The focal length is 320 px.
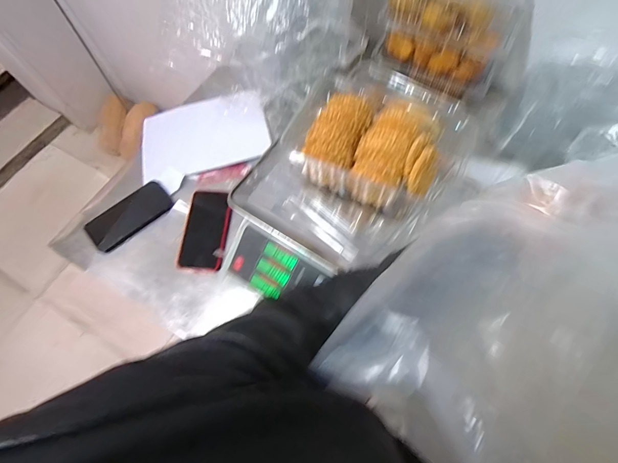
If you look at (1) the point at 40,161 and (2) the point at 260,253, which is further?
(1) the point at 40,161

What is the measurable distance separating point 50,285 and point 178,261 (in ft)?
4.131

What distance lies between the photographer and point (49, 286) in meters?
1.431

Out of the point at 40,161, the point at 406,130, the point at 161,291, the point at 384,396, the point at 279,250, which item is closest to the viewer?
the point at 384,396

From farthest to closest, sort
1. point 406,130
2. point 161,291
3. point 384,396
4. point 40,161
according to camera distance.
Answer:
point 40,161
point 161,291
point 406,130
point 384,396

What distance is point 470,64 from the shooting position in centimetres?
59.7

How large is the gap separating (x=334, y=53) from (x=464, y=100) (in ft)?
1.131

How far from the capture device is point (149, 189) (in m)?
0.641

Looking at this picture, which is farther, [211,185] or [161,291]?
[211,185]

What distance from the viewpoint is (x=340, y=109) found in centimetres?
45.3

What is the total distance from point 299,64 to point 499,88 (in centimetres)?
43.6

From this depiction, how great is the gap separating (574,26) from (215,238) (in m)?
0.822

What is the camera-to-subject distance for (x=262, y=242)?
508 millimetres

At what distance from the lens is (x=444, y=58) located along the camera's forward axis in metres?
0.612

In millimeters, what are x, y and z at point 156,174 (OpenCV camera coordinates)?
(-320, -121, 677)

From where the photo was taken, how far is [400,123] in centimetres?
45.3

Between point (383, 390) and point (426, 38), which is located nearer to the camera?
point (383, 390)

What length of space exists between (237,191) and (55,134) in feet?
5.887

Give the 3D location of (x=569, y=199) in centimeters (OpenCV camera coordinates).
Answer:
(20.1, -2.5, 24.8)

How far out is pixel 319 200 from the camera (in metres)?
0.532

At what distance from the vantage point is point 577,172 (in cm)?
24.4

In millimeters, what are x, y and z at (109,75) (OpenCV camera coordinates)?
(-996, -779, 1605)

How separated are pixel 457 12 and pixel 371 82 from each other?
6.93 inches
